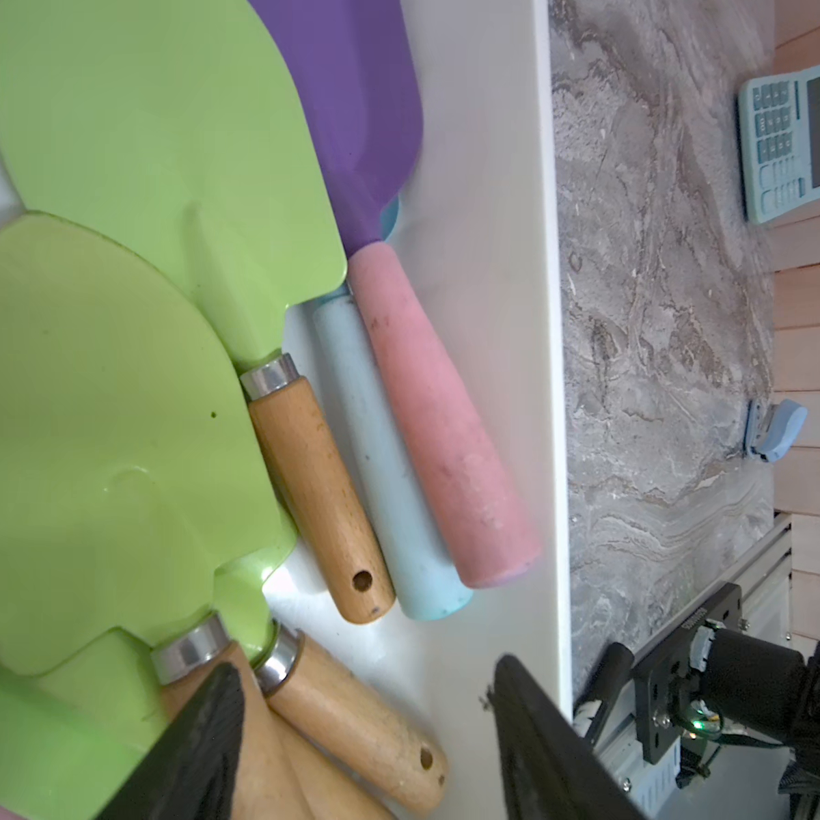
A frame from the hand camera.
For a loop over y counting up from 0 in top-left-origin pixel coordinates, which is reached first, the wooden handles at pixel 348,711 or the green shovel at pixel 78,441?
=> the green shovel
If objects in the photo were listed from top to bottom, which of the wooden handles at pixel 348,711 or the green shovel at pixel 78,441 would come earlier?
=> the green shovel
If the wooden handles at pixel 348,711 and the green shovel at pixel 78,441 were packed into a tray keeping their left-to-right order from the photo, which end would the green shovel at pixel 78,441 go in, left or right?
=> left
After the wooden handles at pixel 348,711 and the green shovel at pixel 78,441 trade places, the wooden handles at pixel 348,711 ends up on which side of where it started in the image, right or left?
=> left
